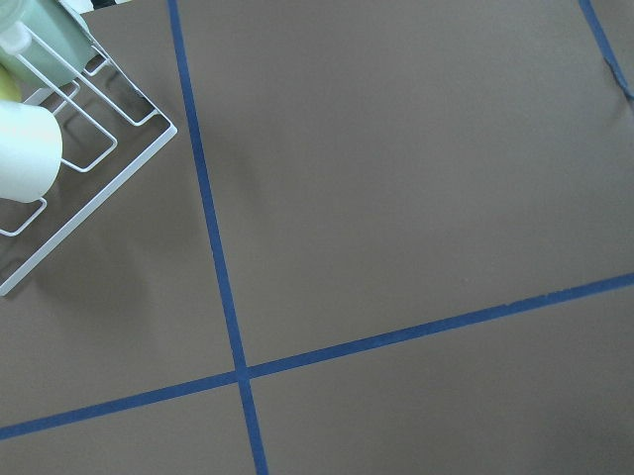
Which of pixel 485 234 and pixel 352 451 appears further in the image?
pixel 485 234

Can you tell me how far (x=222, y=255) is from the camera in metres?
0.417

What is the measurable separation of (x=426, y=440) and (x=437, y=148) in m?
0.253

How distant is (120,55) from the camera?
1.530ft

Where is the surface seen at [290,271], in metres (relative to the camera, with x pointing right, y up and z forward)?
(-0.024, -0.028, 0.410)

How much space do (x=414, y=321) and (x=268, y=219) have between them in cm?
15.7

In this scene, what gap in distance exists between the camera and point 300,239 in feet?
1.363

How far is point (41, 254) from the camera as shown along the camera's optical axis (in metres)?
0.423

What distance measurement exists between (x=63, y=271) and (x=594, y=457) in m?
0.479

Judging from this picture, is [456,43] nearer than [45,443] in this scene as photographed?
No

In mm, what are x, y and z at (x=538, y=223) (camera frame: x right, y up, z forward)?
(194, 15, 404)

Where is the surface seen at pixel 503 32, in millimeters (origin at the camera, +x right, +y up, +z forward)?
(180, 201, 445)

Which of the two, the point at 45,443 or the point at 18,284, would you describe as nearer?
the point at 45,443

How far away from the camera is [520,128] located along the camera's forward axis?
0.423 m

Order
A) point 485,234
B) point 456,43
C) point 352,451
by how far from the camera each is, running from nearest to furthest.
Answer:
point 352,451 → point 485,234 → point 456,43

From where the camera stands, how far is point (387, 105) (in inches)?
17.20

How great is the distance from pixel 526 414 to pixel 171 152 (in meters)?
0.387

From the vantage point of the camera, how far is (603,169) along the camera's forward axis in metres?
0.410

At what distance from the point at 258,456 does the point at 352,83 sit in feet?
1.135

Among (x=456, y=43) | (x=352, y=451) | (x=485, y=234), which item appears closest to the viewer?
(x=352, y=451)

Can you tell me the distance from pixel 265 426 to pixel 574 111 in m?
0.393

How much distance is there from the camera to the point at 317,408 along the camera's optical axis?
0.384 metres

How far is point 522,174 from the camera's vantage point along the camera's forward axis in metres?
0.414
